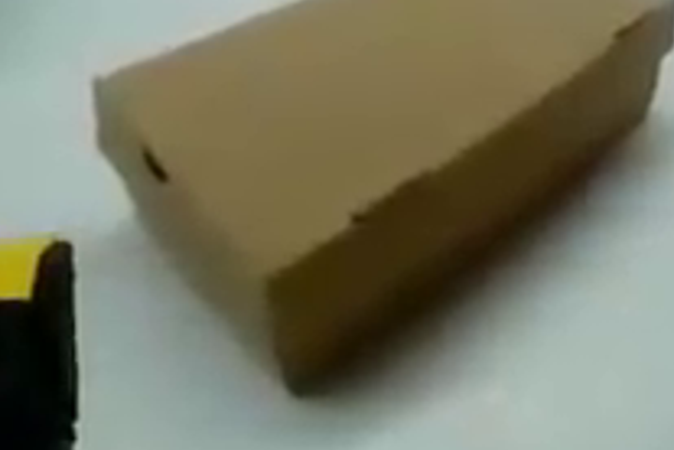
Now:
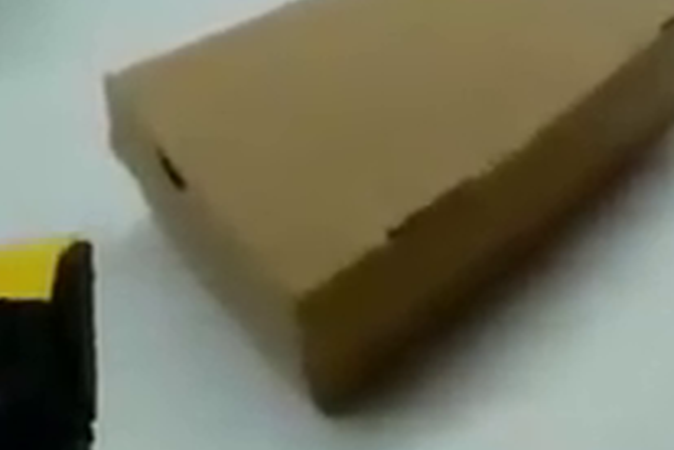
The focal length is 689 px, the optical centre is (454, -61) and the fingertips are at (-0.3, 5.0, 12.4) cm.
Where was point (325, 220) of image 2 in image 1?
[296, 209]
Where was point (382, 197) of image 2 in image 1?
[349, 187]
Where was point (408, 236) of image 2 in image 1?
[372, 221]
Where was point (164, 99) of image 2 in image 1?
[149, 100]
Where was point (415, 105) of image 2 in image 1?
[382, 105]
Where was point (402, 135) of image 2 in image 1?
[369, 132]
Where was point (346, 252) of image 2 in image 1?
[314, 235]
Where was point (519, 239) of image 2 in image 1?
[483, 231]
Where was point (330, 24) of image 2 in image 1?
[305, 32]
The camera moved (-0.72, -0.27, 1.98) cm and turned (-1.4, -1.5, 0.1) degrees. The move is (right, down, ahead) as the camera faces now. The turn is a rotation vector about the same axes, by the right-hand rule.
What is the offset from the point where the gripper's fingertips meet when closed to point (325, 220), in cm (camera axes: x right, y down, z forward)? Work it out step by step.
Match in image 1: (296, 209)
Lens distortion: large, but it has little effect on this depth
With the camera's turn undone = (296, 209) rotated by (1.4, 1.5, -0.1) degrees = (317, 189)
Parallax in y = 189 − 220 = -31 px
Pixels from centre = 189 − (-61) = 250 px
Depth = (focal length × move down − pixels from centre × move ahead) / parallax = (689 × (-0.27) − 250 × 1.98) / (-31) = (-186.03 − 495) / (-31) = -681.03 / (-31) = 22.0 cm
Right of the camera ≈ -4.4 cm
Down from the camera ≈ 9.7 cm
Offset = (right, down, depth) − fingertips = (-4.4, 9.7, 22.0) − (-0.3, 5.0, 12.4) = (-4.1, 4.7, 9.6) cm
Is that point where the fingertips would close? no
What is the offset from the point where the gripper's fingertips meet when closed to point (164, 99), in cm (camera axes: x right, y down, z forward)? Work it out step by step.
Match in image 1: (149, 100)
Lens distortion: too large to triangulate
Depth ≈ 26.9 cm
Right of the camera ≈ -12.3 cm
Down from the camera ≈ 6.8 cm
Offset = (right, down, depth) − fingertips = (-12.3, 6.8, 26.9) − (-0.3, 5.0, 12.4) = (-12.0, 1.8, 14.5) cm
Is that point where the fingertips would close? no
